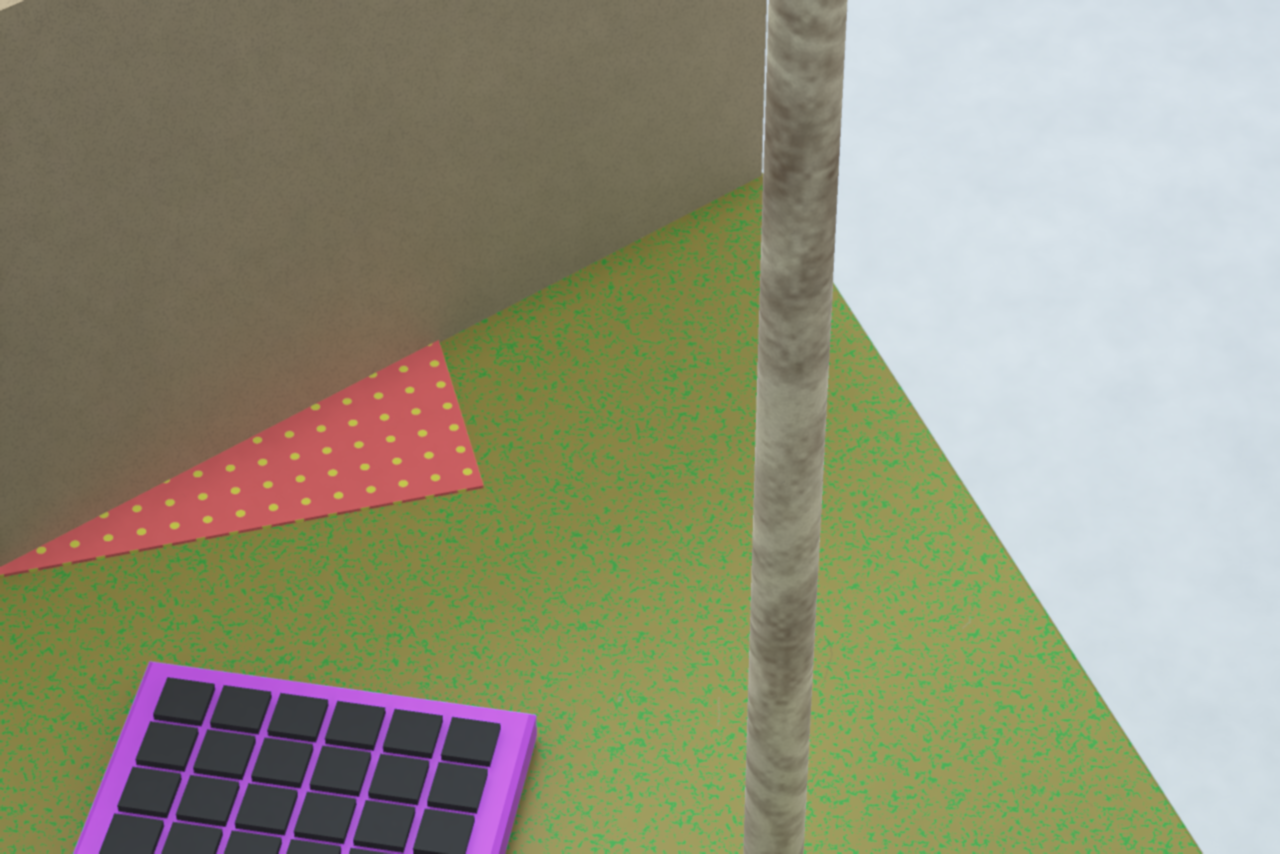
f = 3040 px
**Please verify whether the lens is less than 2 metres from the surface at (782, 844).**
Yes

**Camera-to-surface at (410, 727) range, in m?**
0.972 metres

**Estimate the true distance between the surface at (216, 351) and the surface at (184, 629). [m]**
0.099 metres

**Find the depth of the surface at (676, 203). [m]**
1.171 metres

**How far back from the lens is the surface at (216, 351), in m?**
1.053 metres

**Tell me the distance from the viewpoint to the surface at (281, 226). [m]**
1.038 metres

